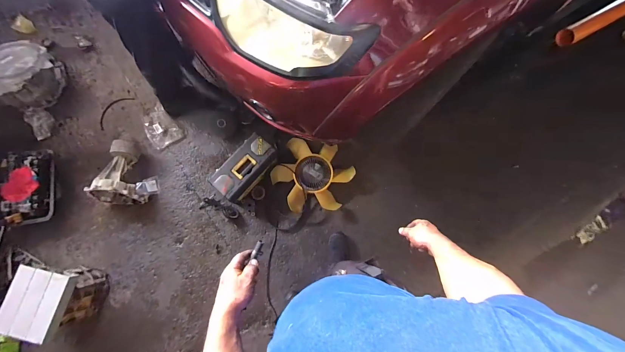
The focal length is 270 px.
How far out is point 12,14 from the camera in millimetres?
1718

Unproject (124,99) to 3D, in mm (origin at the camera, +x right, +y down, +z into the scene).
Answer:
(-1169, -473, 1652)

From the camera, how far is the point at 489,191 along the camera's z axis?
168.8cm

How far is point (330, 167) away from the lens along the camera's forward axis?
4.801 ft

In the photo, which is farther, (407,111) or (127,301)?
(127,301)

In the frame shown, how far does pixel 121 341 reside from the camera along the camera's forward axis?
1500 millimetres

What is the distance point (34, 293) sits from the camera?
114.1 centimetres

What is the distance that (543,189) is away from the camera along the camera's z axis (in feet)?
5.003

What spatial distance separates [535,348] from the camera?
0.209m

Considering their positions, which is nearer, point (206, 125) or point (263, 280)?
point (263, 280)

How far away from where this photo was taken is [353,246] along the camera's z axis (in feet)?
5.247

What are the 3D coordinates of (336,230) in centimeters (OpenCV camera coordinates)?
(14.6, 32.5, 159.3)

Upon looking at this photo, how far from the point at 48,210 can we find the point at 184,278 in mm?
820

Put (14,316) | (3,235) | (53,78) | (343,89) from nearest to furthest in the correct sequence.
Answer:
(343,89)
(14,316)
(3,235)
(53,78)

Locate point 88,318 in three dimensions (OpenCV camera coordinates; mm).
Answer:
(-1181, 747, 1399)

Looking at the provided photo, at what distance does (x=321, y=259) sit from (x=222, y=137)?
1008mm

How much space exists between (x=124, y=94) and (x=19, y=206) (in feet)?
2.624

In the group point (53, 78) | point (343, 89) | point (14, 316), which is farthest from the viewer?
point (53, 78)

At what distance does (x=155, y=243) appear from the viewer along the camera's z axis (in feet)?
5.229

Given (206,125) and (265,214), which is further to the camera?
(206,125)

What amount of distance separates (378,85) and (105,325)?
184.3cm

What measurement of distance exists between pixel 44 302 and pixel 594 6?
3.637 metres

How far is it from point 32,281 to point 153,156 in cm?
74.7
